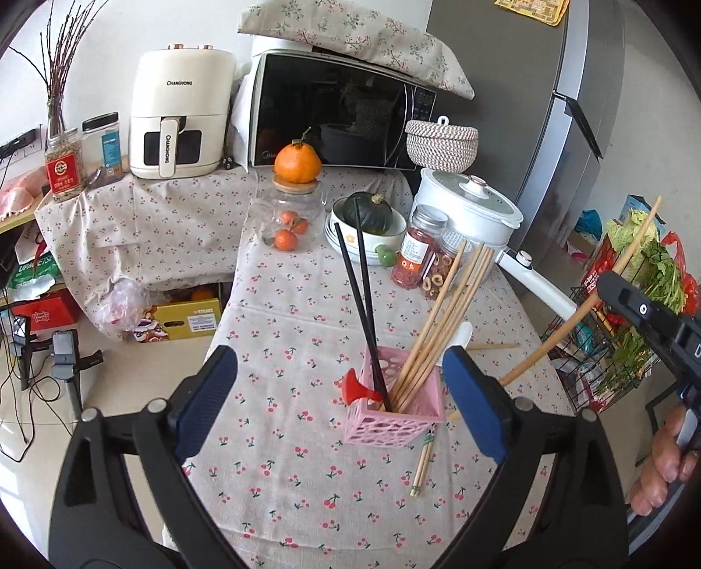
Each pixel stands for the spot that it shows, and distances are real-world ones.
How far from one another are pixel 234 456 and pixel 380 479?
157 millimetres

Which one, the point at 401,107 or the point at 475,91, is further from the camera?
the point at 475,91

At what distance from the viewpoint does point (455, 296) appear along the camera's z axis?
0.221 m

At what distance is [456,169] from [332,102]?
0.297 metres

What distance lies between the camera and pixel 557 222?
0.736 metres

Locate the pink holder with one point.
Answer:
(394, 409)

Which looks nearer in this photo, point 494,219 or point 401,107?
point 494,219

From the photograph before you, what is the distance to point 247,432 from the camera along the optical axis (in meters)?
0.244

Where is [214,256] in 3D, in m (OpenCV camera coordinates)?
(-0.298, -0.045, 0.600)

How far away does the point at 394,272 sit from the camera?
0.487 meters

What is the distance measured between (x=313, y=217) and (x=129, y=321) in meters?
0.462

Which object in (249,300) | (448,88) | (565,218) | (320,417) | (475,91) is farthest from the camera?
(565,218)

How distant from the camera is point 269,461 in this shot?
0.735 feet

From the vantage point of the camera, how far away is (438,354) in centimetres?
22.5

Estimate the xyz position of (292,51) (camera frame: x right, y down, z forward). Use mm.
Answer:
(-86, -420, 370)

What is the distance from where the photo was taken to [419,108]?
0.561m

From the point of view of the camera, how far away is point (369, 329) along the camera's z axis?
0.782 feet

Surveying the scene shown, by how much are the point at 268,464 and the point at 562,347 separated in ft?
2.197
